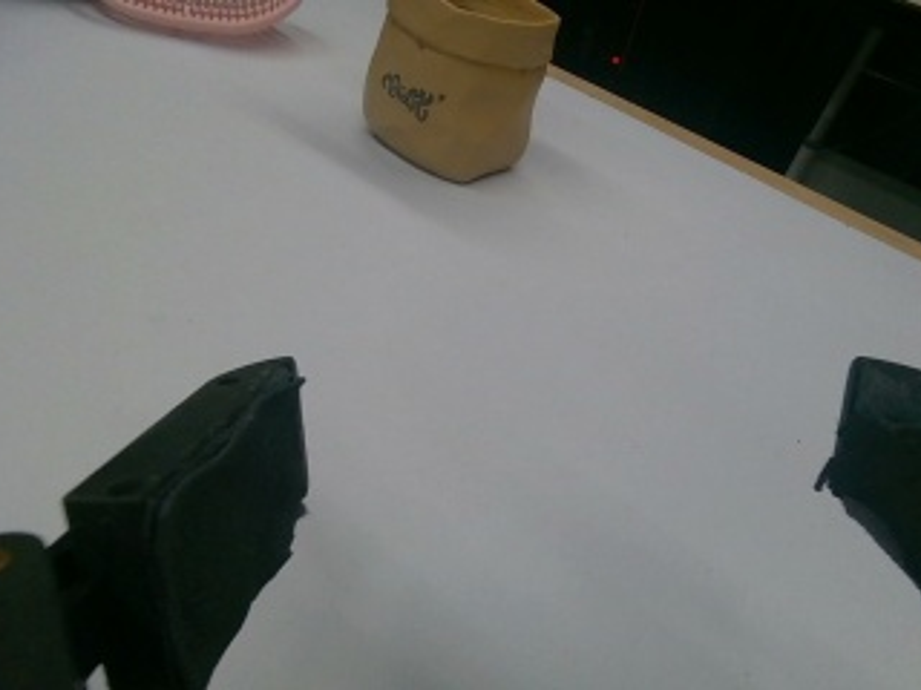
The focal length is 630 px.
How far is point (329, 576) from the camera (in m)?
0.143
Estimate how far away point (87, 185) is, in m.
0.231
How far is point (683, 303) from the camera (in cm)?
27.3
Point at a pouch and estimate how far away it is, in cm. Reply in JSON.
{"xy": [459, 87], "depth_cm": 27.4}
